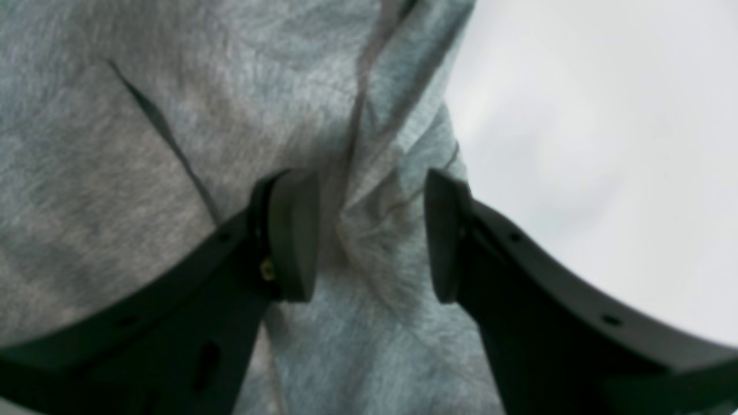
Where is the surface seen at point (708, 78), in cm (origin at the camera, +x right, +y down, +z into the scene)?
(17.7, -6.8, 16.2)

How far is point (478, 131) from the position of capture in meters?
0.15

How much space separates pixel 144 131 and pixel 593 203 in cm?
20.9

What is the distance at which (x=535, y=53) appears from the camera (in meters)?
0.15

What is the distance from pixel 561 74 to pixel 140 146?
19.2 centimetres

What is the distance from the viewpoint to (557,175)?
0.15 meters

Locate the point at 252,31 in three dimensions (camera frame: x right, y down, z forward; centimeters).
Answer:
(-4.8, -7.2, 12.8)

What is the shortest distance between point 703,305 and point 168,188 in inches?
10.92

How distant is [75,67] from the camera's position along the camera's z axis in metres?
0.12

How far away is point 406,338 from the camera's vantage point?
0.15 meters

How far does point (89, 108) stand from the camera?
127mm

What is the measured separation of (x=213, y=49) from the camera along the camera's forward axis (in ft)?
0.41

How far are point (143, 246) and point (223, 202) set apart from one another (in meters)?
0.04

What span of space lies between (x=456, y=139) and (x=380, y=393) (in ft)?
0.40

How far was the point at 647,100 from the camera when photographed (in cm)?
15.8

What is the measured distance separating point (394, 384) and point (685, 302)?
164 mm

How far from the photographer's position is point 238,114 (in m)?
0.13

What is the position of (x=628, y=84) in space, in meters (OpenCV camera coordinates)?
(0.129, -0.062, 0.156)
